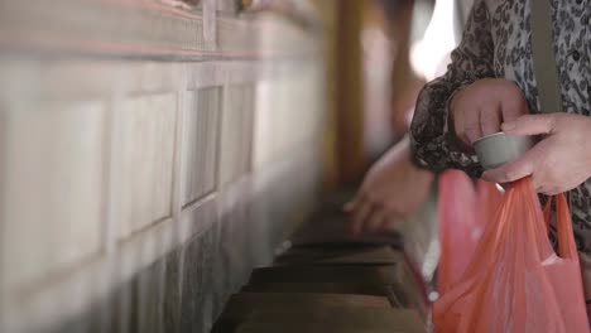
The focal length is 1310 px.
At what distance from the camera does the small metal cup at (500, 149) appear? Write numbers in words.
one hundred fifty-eight centimetres
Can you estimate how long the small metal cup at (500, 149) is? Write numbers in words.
seven centimetres
